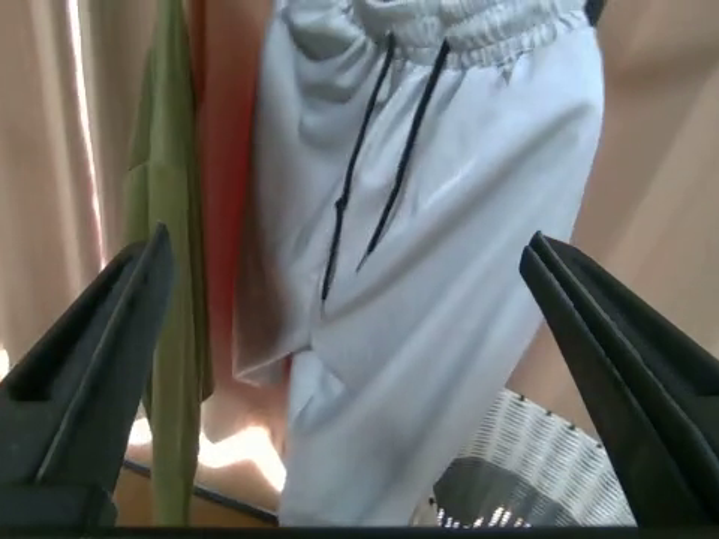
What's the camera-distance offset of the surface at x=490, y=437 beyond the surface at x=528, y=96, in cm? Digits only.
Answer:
51.1
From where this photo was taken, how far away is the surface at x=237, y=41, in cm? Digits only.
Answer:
56.3
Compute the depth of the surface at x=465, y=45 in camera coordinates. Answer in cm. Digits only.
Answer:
36.3
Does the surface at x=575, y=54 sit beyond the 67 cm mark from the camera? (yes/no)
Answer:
No
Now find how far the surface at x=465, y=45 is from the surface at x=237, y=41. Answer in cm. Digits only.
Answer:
31.7
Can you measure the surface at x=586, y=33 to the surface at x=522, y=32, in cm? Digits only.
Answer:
4.0
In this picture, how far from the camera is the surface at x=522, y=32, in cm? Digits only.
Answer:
33.8
